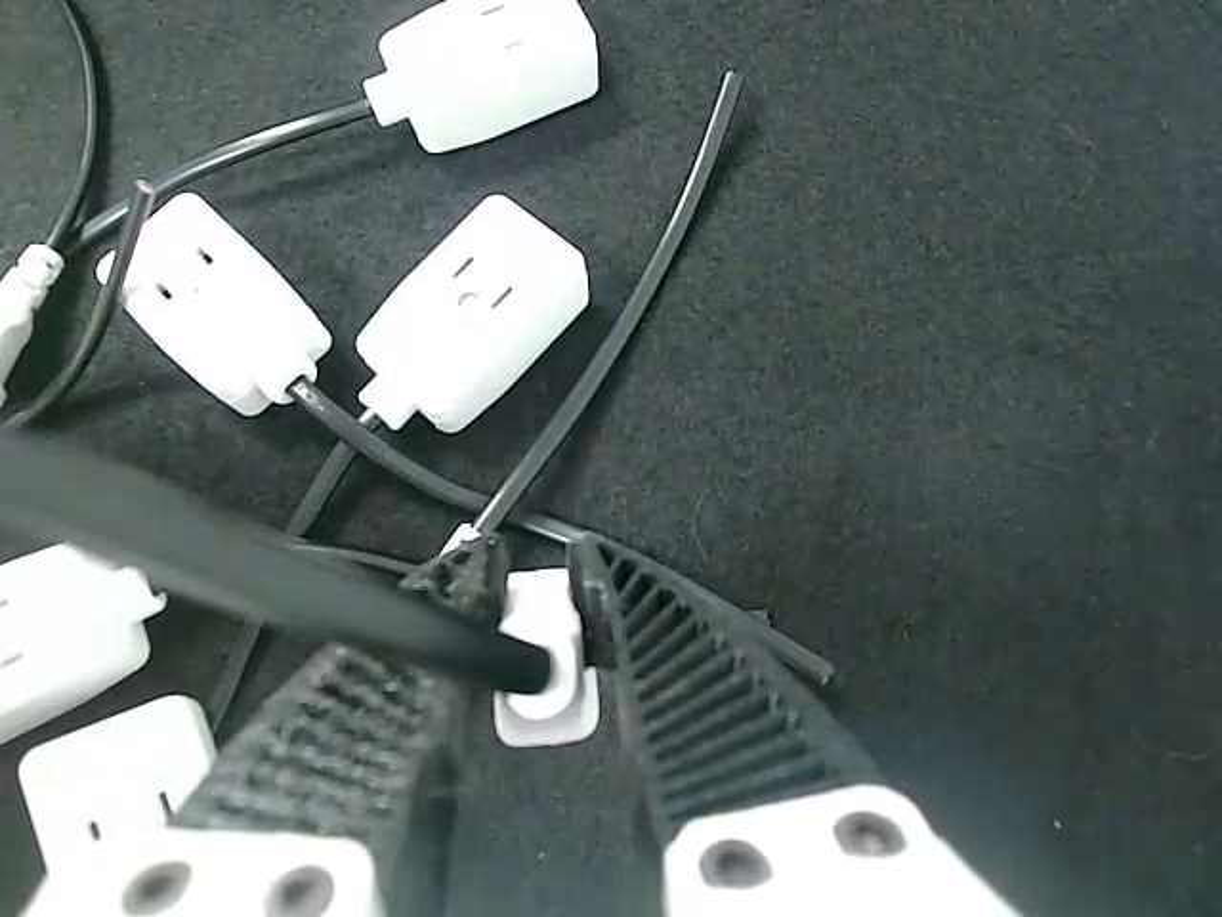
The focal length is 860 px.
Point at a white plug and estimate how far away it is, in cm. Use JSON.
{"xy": [210, 300], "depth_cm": 19.6}
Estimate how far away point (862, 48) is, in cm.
22.6
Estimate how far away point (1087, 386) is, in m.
0.20
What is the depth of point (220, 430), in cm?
20.5
